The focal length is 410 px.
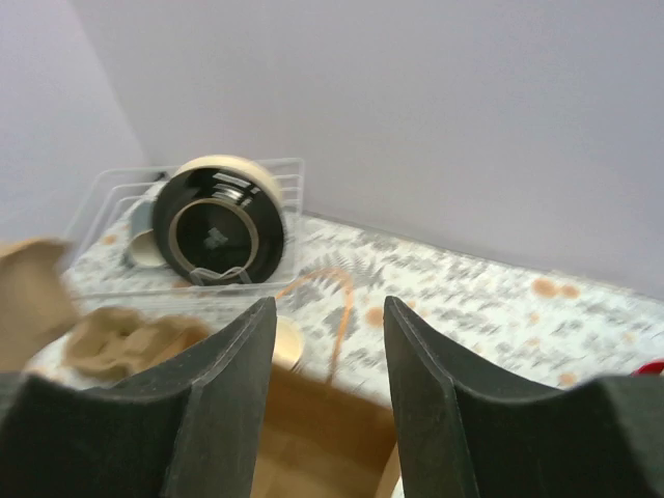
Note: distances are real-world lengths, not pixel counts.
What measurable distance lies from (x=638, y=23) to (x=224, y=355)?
57.5 centimetres

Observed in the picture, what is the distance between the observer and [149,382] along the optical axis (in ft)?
0.239

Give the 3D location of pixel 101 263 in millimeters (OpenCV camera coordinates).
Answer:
(-454, 18, 795)

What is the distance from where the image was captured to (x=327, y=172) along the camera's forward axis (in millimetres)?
775

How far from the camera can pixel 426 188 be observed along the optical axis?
0.709 m

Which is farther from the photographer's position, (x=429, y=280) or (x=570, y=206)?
(x=429, y=280)

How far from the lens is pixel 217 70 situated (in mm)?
706

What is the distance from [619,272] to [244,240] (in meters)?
0.622

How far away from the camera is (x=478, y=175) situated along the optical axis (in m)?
0.651

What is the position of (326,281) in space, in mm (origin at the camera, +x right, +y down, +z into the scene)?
(-11, 50, 730)

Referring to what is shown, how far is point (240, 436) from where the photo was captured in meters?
0.096

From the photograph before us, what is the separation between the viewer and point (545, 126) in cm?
55.8

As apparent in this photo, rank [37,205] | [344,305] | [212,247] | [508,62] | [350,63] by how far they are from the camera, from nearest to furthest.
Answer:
[508,62] < [350,63] < [212,247] < [344,305] < [37,205]

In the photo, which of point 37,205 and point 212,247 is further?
point 37,205

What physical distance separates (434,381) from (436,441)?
1.1 centimetres

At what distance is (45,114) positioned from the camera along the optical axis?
71.3 centimetres

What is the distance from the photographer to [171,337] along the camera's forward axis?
614 mm

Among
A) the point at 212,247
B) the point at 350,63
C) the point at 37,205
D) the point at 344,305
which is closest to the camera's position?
the point at 350,63

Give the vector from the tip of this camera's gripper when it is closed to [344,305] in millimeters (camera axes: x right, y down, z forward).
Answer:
(23, 69, 545)

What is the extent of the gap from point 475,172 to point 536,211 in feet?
0.388

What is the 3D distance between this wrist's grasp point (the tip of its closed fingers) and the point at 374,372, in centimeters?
49.5

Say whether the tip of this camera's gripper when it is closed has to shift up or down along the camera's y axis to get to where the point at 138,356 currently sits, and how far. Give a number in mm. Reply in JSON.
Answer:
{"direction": "down", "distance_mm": 127}

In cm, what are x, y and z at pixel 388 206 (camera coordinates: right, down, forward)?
(10.6, -8.8, 77.5)

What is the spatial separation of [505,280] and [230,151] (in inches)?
23.14

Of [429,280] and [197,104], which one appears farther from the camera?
[197,104]

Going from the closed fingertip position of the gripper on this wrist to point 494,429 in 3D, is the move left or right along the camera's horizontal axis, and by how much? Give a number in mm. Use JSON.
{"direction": "right", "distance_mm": 21}

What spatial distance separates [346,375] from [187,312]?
298mm
